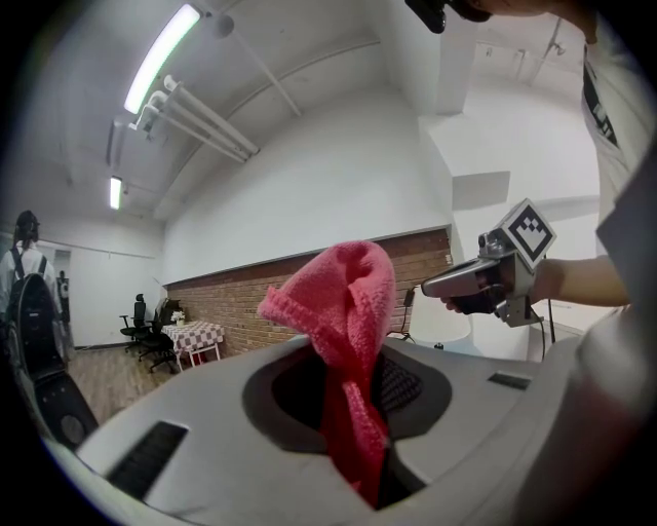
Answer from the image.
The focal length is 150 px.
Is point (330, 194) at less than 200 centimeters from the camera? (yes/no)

yes

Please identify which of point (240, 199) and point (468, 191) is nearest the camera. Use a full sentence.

Between point (240, 199) and point (468, 191), the lens is nearest to point (468, 191).

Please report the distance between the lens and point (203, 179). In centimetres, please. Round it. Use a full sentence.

The image puts point (203, 179) at a depth of 205 centimeters.

